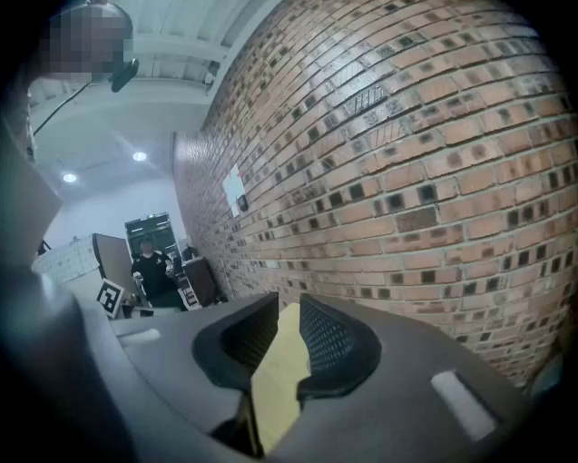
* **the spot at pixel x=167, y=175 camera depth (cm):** 422.6
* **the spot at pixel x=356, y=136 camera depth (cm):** 33.0
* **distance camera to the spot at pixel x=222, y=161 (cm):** 92.9
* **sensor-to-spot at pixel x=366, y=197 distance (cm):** 37.2
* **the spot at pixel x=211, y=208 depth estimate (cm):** 138.4
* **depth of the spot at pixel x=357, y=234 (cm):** 42.4
